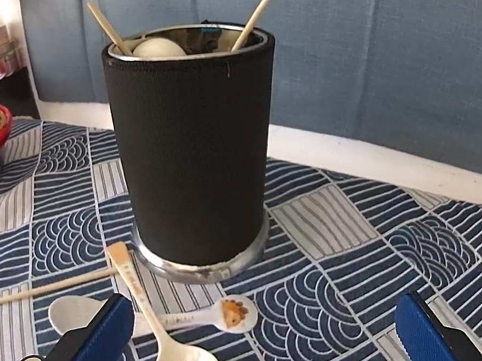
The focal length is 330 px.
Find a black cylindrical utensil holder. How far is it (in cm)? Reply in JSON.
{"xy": [191, 119], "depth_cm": 16.3}
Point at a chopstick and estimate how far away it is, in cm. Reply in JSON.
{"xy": [107, 272], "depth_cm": 23.4}
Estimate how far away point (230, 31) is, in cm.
21.3
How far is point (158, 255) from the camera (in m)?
0.240
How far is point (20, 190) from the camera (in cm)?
29.7
